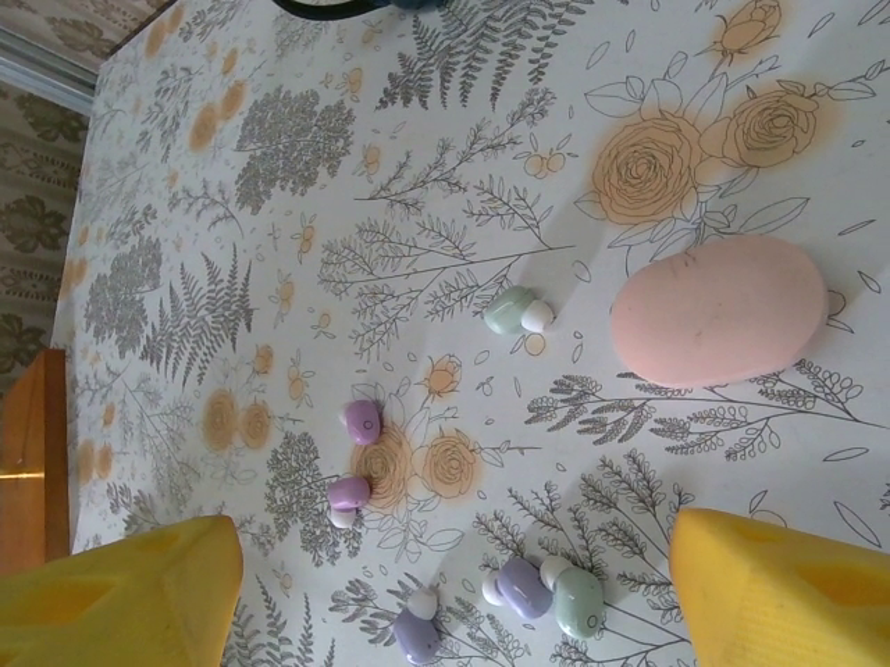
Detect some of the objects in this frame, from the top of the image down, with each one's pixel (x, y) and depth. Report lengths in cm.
pink soap bar: [739, 307], 15.1 cm
green glossy bead: [504, 316], 21.6 cm
small white bead: [538, 316], 21.2 cm
purple glossy bead: [362, 418], 25.5 cm
brown wooden furniture: [34, 457], 50.0 cm
purple glossy bead: [349, 492], 25.3 cm
small white bead: [340, 519], 25.7 cm
purple glossy bead: [520, 584], 19.3 cm
small white bead: [490, 591], 20.3 cm
small white bead: [423, 603], 22.3 cm
green glossy bead: [579, 603], 17.9 cm
purple glossy bead: [419, 639], 21.7 cm

